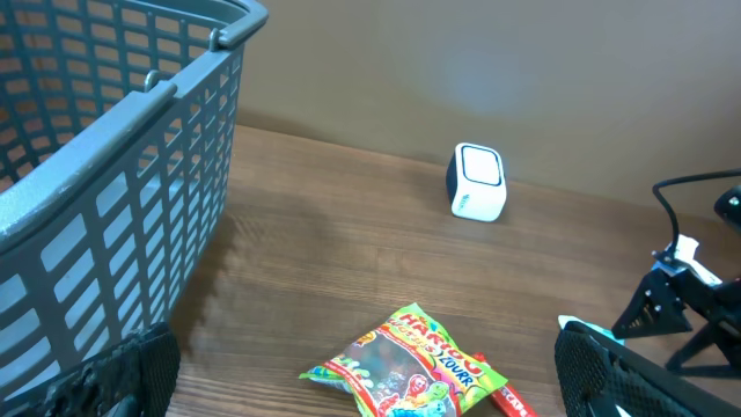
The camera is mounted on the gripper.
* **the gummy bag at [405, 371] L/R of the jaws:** Right
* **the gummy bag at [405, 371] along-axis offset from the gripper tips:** 19 cm
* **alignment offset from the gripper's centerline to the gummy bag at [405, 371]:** Right by 3 cm, then down by 23 cm
